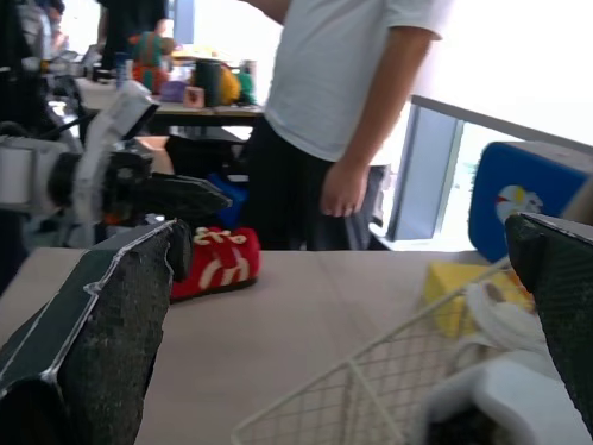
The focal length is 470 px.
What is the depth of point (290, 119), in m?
1.038
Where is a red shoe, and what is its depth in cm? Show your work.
Location: (226, 257)
Edge pixels: (215, 227), (215, 293)
Span in pixels = 293 - 227 = 66 px
Real span ~ 8.1 cm
Distance = focal length * real span / span in pixels = 470 * 8.1 / 66 = 57.7 cm
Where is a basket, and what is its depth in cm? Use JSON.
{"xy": [349, 418], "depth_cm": 27.1}
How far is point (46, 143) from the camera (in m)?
0.403
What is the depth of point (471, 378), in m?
0.184
